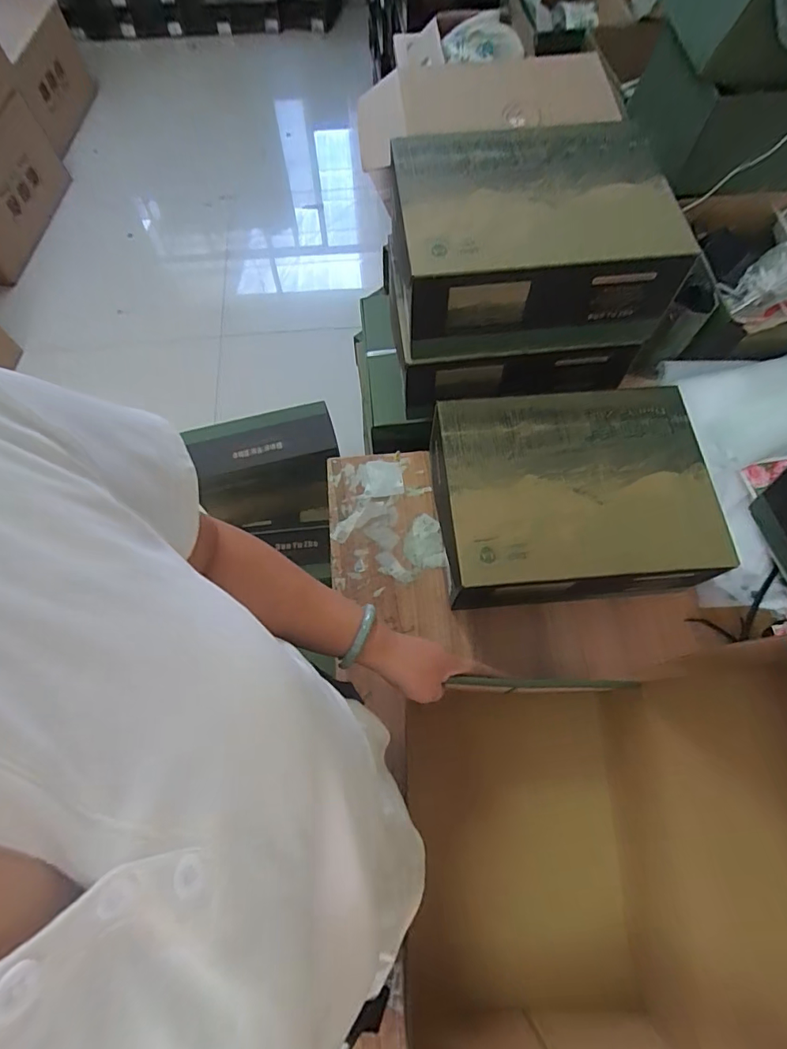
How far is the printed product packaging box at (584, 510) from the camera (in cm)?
66.7
